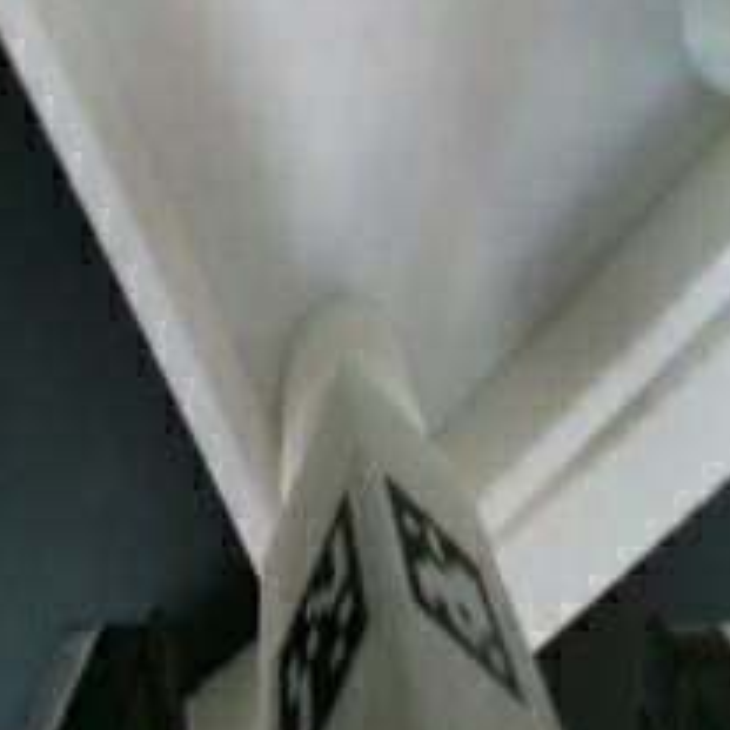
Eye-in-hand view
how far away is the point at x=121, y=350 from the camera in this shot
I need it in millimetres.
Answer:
140 millimeters or so.
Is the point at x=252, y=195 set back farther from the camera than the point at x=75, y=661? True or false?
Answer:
true
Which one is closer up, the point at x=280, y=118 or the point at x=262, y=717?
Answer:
That's the point at x=262, y=717.
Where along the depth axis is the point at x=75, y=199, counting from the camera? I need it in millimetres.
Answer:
Approximately 131 millimeters.
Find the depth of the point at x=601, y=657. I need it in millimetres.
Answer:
The camera is 179 millimeters from the point at x=601, y=657.
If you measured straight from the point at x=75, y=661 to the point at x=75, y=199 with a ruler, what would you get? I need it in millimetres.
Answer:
They're about 76 millimeters apart.
